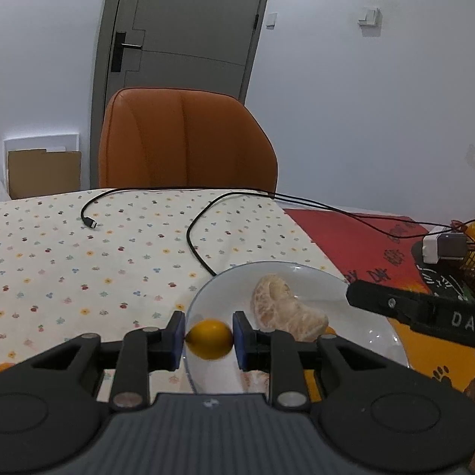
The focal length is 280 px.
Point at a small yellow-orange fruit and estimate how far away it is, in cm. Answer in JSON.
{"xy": [209, 340], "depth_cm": 12.9}
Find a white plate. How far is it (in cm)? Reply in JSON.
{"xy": [364, 331], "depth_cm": 24.2}
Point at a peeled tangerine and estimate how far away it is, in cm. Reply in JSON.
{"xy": [284, 308], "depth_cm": 23.0}
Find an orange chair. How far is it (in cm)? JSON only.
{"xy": [183, 143], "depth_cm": 59.6}
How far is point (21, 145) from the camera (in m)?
1.20
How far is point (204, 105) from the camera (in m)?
0.59
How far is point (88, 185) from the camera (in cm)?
150.3
